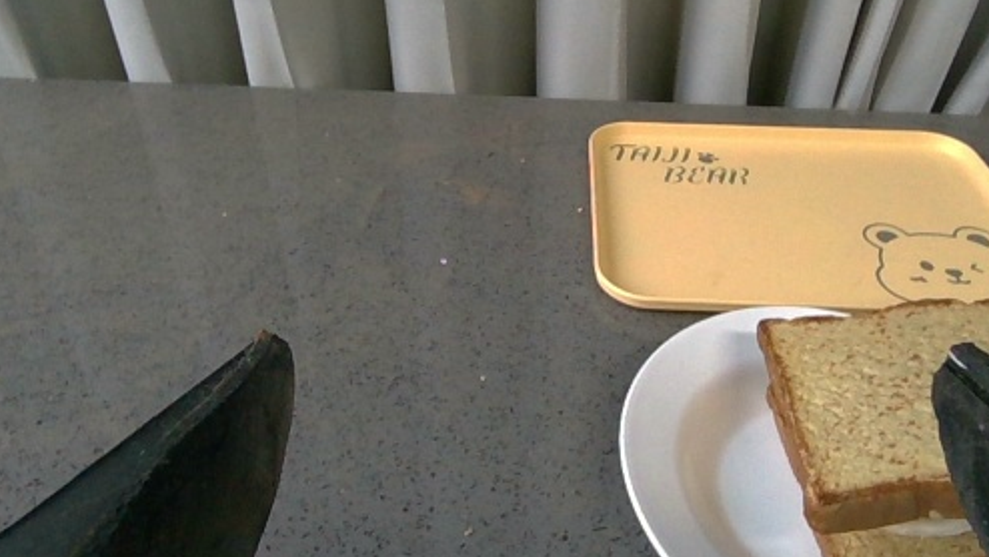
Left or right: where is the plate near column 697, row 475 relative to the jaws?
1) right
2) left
1)
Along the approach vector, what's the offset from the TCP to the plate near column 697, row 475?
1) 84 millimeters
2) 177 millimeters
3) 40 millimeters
2)
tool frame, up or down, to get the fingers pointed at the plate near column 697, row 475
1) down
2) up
1)
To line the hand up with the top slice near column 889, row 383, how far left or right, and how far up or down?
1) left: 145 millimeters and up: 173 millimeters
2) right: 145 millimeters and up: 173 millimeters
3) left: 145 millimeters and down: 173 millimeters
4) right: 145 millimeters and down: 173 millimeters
4)
